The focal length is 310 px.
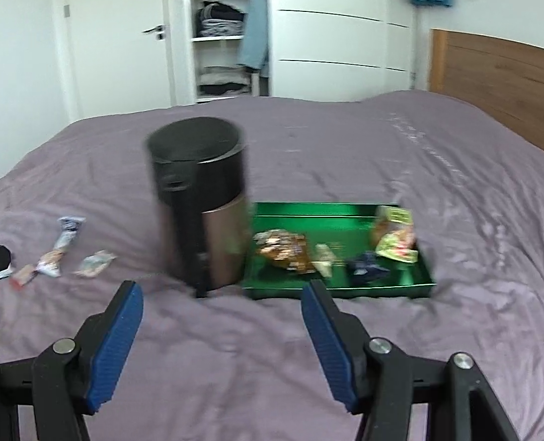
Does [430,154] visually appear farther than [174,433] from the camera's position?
Yes

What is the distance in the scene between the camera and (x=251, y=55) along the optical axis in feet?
4.954

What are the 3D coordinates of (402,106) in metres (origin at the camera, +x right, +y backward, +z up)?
(0.582, -1.176, 0.477)

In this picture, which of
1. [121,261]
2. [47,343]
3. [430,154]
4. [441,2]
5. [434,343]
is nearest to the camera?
[47,343]

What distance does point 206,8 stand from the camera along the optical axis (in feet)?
4.782

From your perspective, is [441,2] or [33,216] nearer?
[33,216]

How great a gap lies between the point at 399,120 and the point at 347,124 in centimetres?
24.2

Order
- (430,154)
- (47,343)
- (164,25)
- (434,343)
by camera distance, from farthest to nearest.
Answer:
1. (164,25)
2. (430,154)
3. (434,343)
4. (47,343)

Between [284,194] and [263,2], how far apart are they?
1.321m

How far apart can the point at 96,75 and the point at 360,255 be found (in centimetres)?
236.5

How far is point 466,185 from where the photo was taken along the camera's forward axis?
0.672 meters

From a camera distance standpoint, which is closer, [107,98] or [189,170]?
[189,170]

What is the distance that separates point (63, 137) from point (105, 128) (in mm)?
188

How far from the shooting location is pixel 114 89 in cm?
198.7

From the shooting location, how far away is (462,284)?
0.428m

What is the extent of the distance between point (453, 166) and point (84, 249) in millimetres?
921

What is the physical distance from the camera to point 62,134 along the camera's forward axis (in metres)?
1.042

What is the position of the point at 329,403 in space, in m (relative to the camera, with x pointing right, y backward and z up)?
(0.072, -0.297, -0.204)

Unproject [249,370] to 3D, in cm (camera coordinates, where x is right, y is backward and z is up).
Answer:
(-2.1, -32.6, -17.4)

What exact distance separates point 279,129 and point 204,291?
2.292 ft

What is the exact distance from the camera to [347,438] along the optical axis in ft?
0.858

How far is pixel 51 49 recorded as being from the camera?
161.7cm

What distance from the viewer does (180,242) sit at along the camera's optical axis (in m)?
0.334
